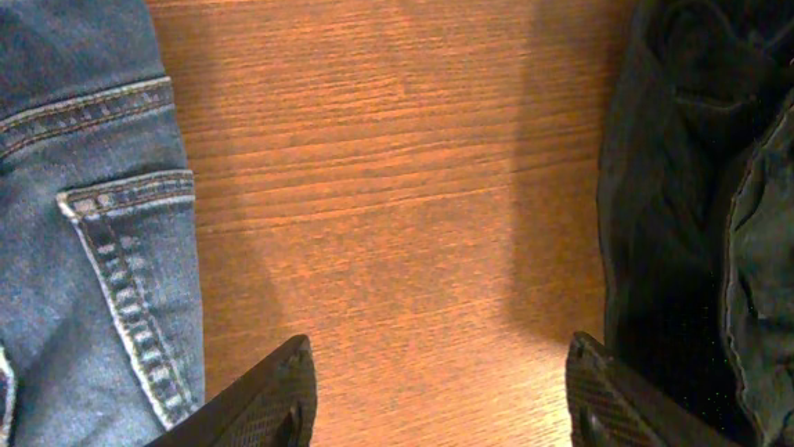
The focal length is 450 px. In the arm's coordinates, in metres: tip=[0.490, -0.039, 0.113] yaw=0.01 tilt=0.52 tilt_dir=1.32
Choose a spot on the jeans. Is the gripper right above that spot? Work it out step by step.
Jeans: pixel (100, 287)
Spot straight below the gripper: (404, 280)
Error right in the picture ≈ -0.110 m
Error up in the picture ≈ 0.004 m
Picture right, in the arm's axes = (cos(yaw), sin(yaw)) = (cos(0.01), sin(0.01)) = (1.000, 0.010)
Picture up, in the arm's axes = (-sin(yaw), cos(yaw)) = (-0.010, 1.000)
Move = error right * picture right + error up * picture up = -0.110 * (1.000, 0.010) + 0.004 * (-0.010, 1.000) = (-0.110, 0.003) m
Target = tip + move = (0.490, -0.039) + (-0.110, 0.003) = (0.380, -0.036) m
Distance to move = sqrt((-0.110)^2 + 0.003^2) = 0.110 m
Lined up (within 0.02 m)? 0.110 >= 0.02, so no
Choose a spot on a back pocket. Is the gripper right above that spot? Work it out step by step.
Back pocket: pixel (130, 213)
Spot straight below the gripper: (404, 280)
Error right in the picture ≈ -0.104 m
Error up in the picture ≈ 0.030 m
Picture right, in the arm's axes = (cos(yaw), sin(yaw)) = (cos(0.01), sin(0.01)) = (1.000, 0.010)
Picture up, in the arm's axes = (-sin(yaw), cos(yaw)) = (-0.010, 1.000)
Move = error right * picture right + error up * picture up = -0.104 * (1.000, 0.010) + 0.030 * (-0.010, 1.000) = (-0.104, 0.029) m
Target = tip + move = (0.490, -0.039) + (-0.104, 0.029) = (0.386, -0.010) m
Distance to move = sqrt((-0.104)^2 + 0.029^2) = 0.108 m
Lined up (within 0.02 m)? 0.108 >= 0.02, so no
